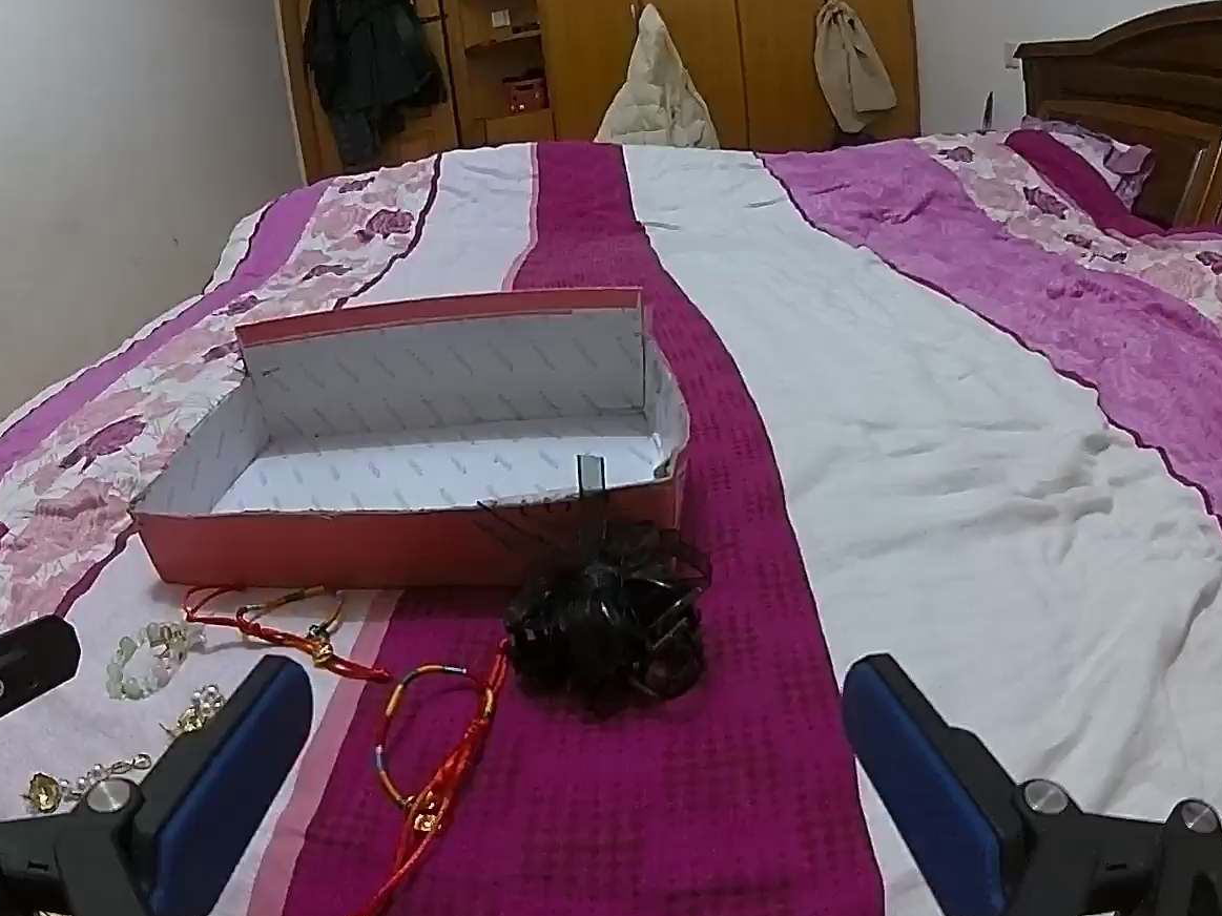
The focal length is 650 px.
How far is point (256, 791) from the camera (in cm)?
7.9
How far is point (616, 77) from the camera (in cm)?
224.7
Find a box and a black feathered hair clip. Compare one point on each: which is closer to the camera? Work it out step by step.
Box: at (434, 441), depth: about 40.4 cm
Black feathered hair clip: at (603, 630), depth: about 21.5 cm
Compare the depths: 21.5 < 40.4
Closer: black feathered hair clip
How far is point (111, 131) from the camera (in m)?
1.587
